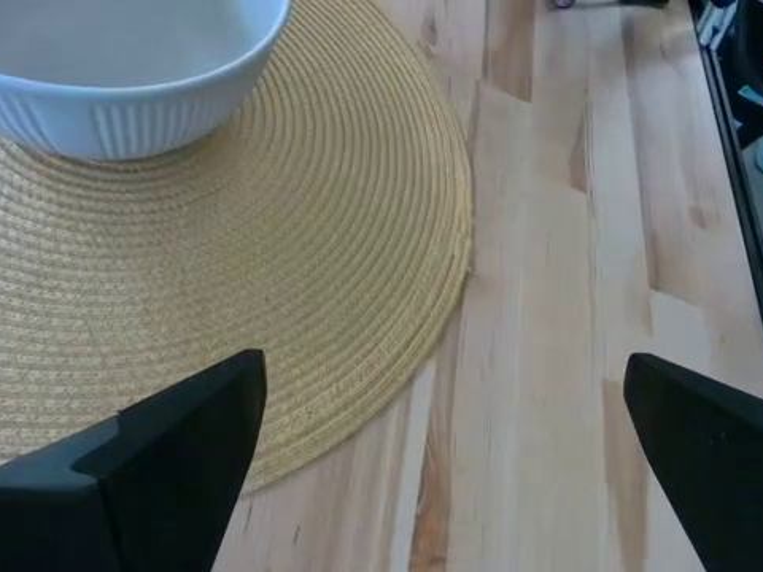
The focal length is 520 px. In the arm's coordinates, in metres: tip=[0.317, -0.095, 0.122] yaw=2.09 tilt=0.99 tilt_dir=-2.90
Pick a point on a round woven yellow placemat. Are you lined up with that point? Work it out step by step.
Round woven yellow placemat: pixel (96, 275)
Where the gripper would land if lowered straight down: (320, 495)
Error right in the image ≈ -0.101 m
Error up in the image ≈ 0.074 m
Image right, in the arm's axes = (cos(yaw), sin(yaw)) = (cos(2.09), sin(2.09)) = (-0.496, 0.868)
Image up, in the arm's axes = (-sin(yaw), cos(yaw)) = (-0.868, -0.496)
Move = error right · image right + error up · image up = -0.101 · (-0.496, 0.868) + 0.074 · (-0.868, -0.496) = (-0.014, -0.124) m
Goal = tip + move = (0.317, -0.095) + (-0.014, -0.124) = (0.303, -0.219) m
Distance to move = √((-0.014)² + (-0.124)²) = 0.125 m
Lined up (within 0.02 m)? 0.125 ≥ 0.02, so no
